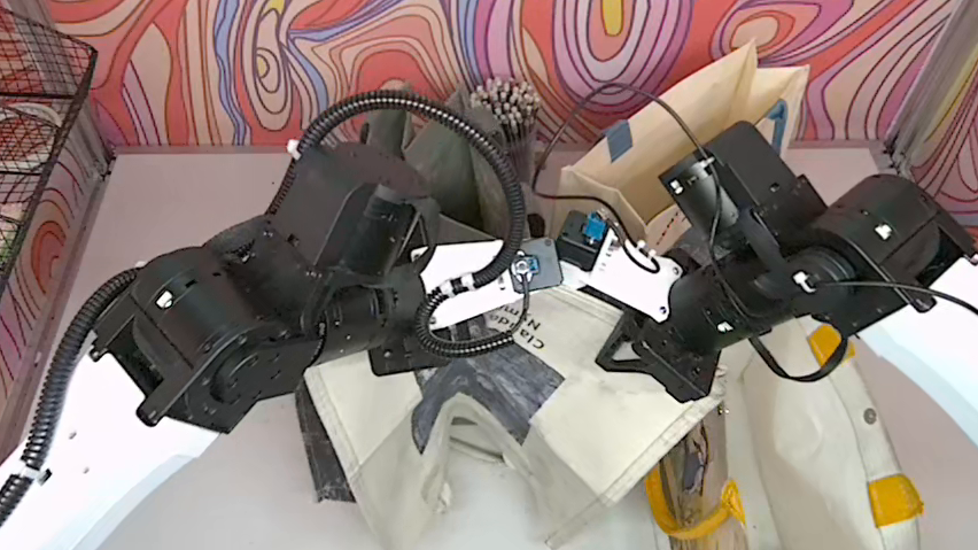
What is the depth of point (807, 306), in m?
0.470
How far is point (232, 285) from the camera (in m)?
0.429
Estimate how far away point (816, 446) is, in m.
0.773
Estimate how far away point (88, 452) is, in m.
0.387
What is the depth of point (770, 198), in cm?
50.9
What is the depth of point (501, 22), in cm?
111.8
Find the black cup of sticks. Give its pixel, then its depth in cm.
(509, 106), 101.9 cm
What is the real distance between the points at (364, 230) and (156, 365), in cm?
11.9
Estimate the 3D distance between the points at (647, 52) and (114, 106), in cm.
75.8
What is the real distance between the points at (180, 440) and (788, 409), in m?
0.609
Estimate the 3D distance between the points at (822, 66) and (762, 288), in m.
0.786
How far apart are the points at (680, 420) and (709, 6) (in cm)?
64.9
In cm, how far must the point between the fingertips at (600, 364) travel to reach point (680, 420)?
7.4
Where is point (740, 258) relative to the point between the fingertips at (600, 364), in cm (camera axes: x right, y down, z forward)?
6.9, -9.0, -13.3
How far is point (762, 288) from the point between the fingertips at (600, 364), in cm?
21.1
